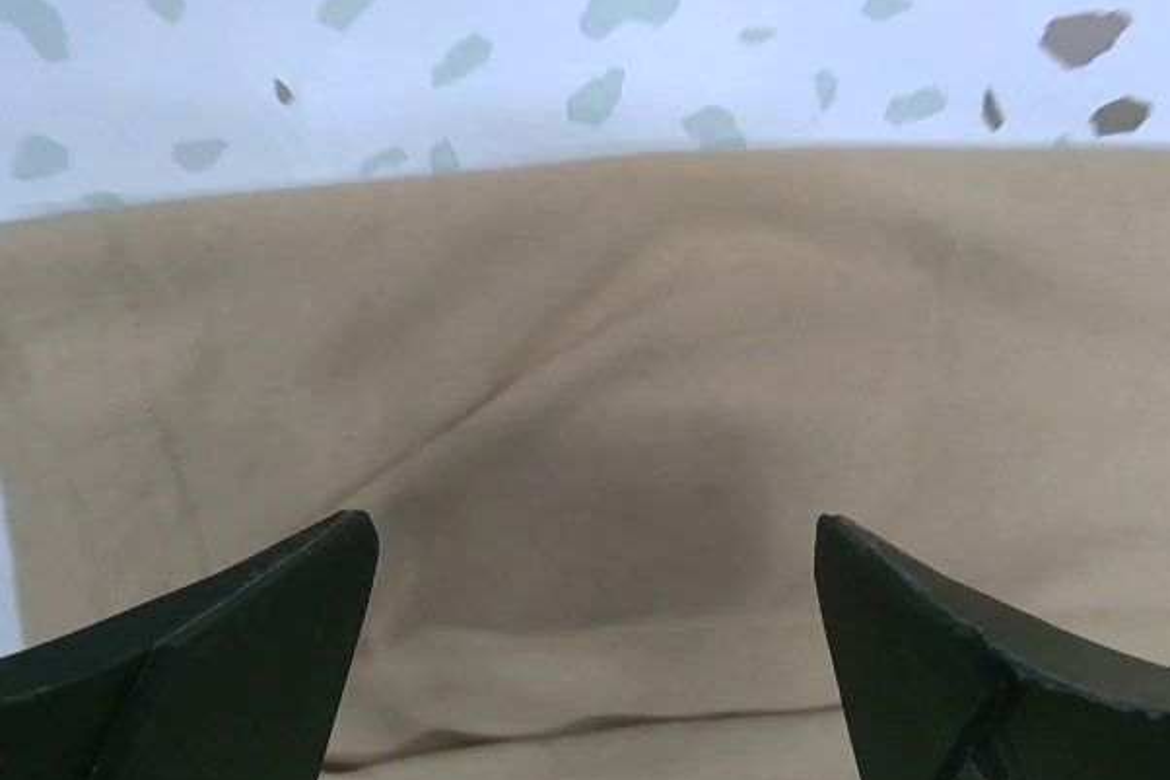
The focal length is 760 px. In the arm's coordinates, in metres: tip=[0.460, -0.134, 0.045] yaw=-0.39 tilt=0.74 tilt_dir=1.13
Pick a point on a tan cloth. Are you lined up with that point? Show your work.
Tan cloth: pixel (593, 386)
Going straight down, the gripper lands at: (592, 495)
Offset right in the image ≈ 0.000 m
Offset up in the image ≈ 0.026 m
Image right, in the arm's axes = (cos(yaw), sin(yaw)) = (cos(-0.39), sin(-0.39)) = (0.925, -0.380)
Image up, in the arm's axes = (-sin(yaw), cos(yaw)) = (0.380, 0.925)
Move = offset right × image right + offset up × image up = 0.000 × (0.925, -0.380) + 0.026 × (0.380, 0.925) = (0.010, 0.024) m
Target = tip + move = (0.460, -0.134) + (0.010, 0.024) = (0.470, -0.110) m
Distance to move = √(0.010² + 0.024²) = 0.026 m
Lined up (within 0.02 m)? 0.026 ≥ 0.02, so no
